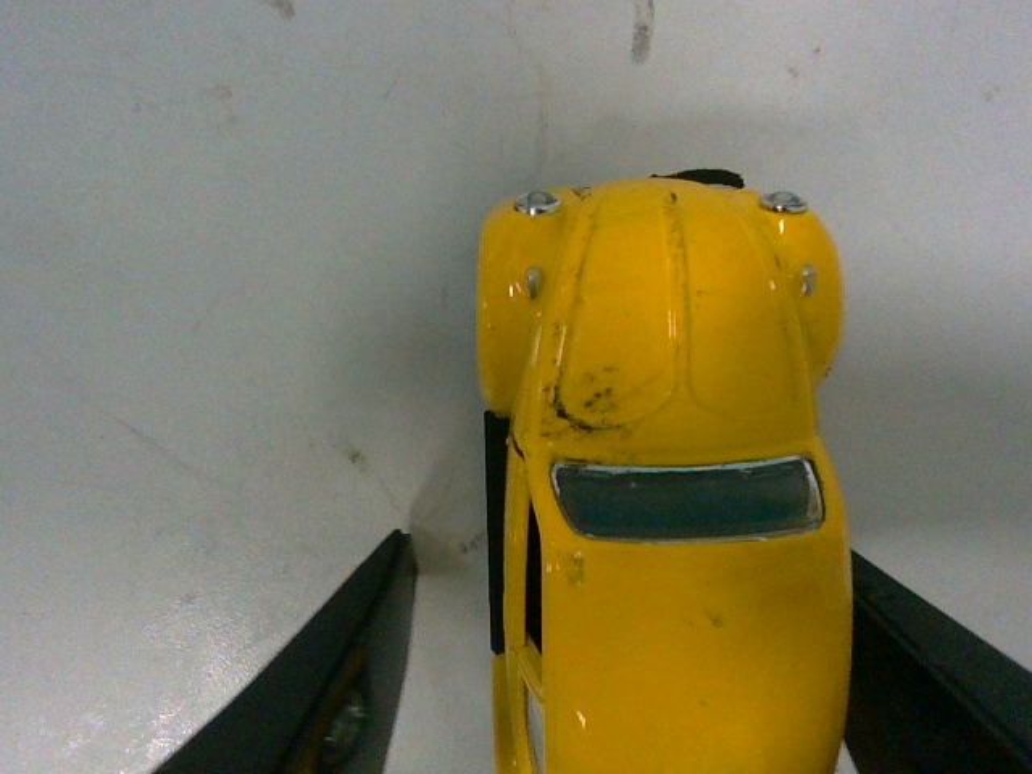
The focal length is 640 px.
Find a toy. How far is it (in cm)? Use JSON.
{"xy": [661, 318], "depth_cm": 7.4}
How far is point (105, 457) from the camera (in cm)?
10.1
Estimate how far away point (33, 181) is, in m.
0.10
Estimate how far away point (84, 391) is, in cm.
9.9
